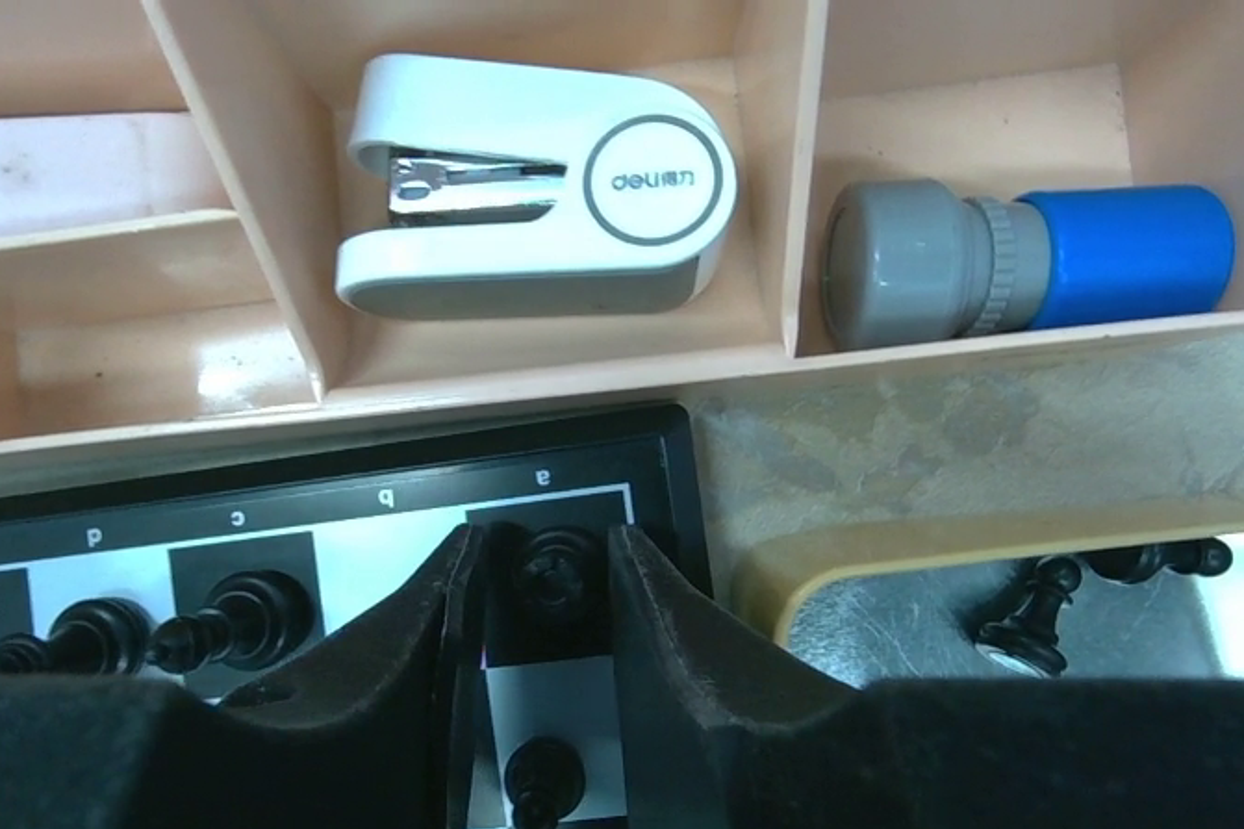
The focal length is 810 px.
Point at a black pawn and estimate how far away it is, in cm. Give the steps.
Position in the image: (253, 622)
Edge pixels: (230, 578), (232, 667)
Size in pixels = √((232 − 230)² + (667 − 578)²) = 89 px
Real size ≈ 1.7 cm
Distance = focal length × real size / size in pixels = 810 × 1.7 / 89 = 15.5 cm
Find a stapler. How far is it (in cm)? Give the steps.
Position in the image: (558, 171)
Edge pixels: (386, 184), (732, 216)
Size in pixels = √((732 − 386)² + (216 − 184)²) = 347 px
Real size ≈ 5.5 cm
Distance = focal length × real size / size in pixels = 810 × 5.5 / 347 = 12.8 cm
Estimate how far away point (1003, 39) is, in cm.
15.0
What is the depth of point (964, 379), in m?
0.167
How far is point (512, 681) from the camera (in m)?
0.158
